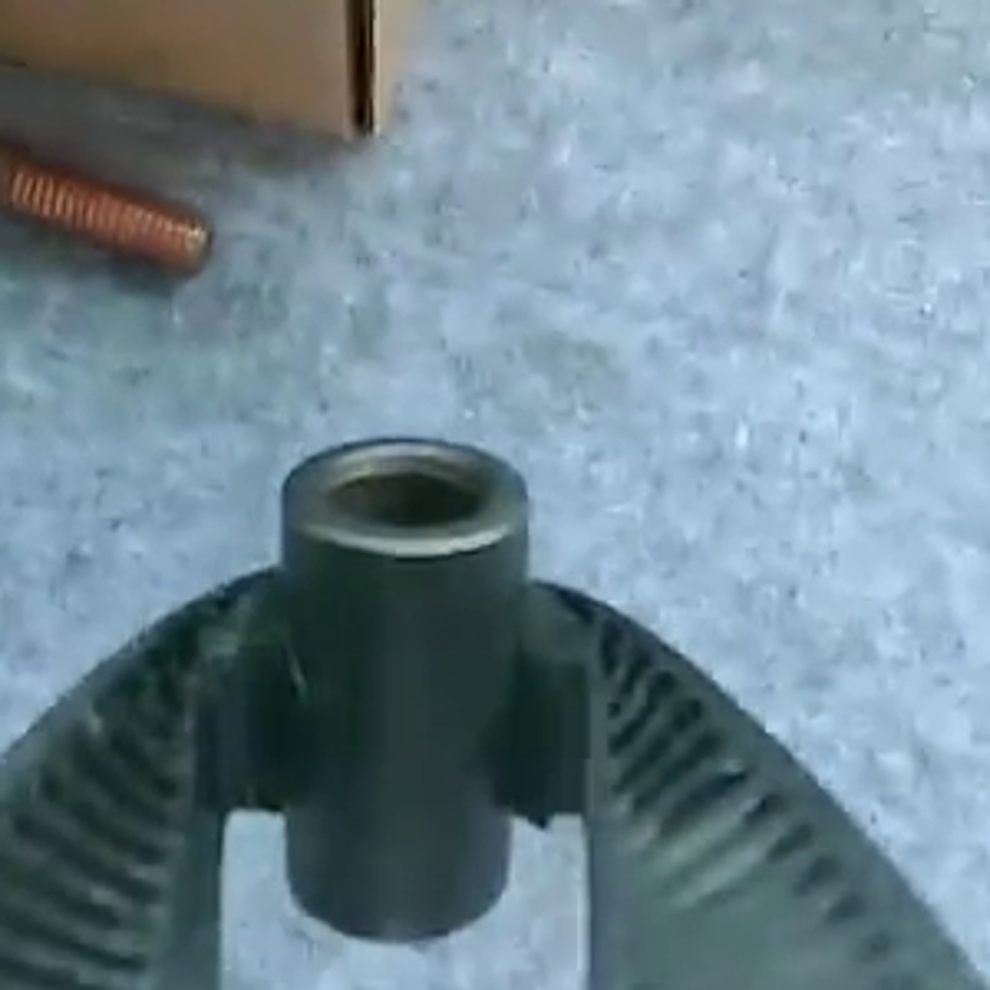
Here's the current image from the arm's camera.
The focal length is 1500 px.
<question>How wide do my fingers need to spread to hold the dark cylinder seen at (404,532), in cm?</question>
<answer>1.5 centimeters</answer>
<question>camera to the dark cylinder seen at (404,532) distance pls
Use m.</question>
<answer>0.107 meters</answer>
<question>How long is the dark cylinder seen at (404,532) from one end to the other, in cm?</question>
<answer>3.8 centimeters</answer>
